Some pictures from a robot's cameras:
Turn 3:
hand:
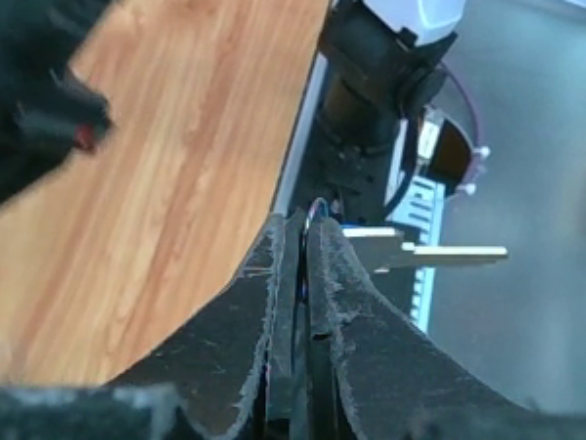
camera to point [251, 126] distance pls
~67.6 cm
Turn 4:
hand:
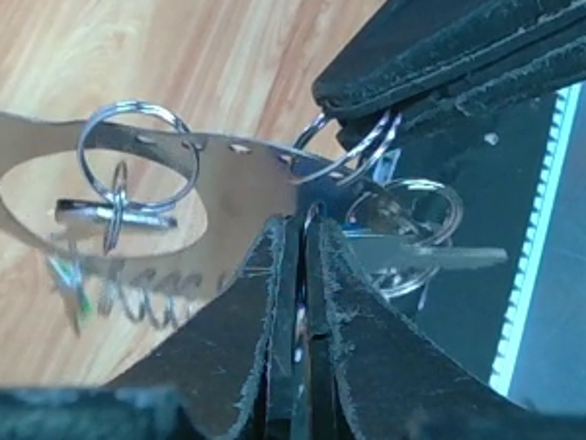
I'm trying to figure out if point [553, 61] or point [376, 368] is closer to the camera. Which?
Point [376, 368]
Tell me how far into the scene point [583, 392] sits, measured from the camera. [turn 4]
~53.0 cm
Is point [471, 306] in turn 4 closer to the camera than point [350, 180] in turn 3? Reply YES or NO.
YES
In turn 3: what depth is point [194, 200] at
~62.9 cm
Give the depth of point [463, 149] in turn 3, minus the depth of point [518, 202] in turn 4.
15.4 cm
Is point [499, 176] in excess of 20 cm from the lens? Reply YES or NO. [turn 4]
YES
